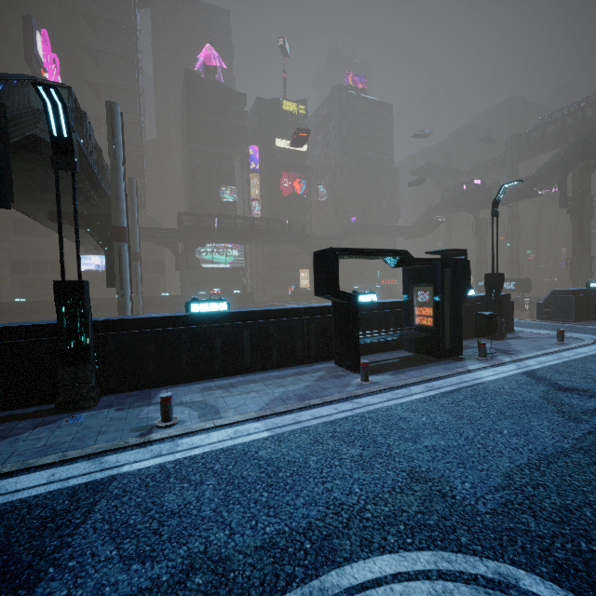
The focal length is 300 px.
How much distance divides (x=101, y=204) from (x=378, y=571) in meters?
23.1

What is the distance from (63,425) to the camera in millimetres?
6215

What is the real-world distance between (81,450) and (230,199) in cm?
5942

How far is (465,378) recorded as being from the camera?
27.3 ft

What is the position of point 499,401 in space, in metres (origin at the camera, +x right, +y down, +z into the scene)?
(4.51, 2.32, 6.66)

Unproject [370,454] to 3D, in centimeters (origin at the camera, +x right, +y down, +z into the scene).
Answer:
(115, 251, 476)

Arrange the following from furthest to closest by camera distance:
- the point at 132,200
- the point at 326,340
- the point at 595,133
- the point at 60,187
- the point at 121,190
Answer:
the point at 595,133 → the point at 132,200 → the point at 121,190 → the point at 60,187 → the point at 326,340

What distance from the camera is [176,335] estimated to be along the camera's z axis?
28.2 feet

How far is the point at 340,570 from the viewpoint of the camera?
2.85 m

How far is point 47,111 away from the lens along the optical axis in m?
6.46

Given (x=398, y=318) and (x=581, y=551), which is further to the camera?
(x=398, y=318)

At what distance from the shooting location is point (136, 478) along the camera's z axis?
4363 millimetres

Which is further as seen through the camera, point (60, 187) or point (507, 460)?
point (60, 187)

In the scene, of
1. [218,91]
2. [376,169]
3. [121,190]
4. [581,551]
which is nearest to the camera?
[581,551]

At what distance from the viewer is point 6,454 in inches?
202

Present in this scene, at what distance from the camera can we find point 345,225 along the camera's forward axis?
6675cm

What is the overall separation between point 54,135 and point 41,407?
20.9 feet

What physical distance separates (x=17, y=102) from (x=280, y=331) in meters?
10.6

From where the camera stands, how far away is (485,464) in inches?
174

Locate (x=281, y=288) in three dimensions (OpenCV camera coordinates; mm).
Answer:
(-3616, -2170, 66125)

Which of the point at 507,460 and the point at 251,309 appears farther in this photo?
the point at 251,309

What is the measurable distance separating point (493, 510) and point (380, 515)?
1337 millimetres

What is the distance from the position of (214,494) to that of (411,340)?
30.8 ft
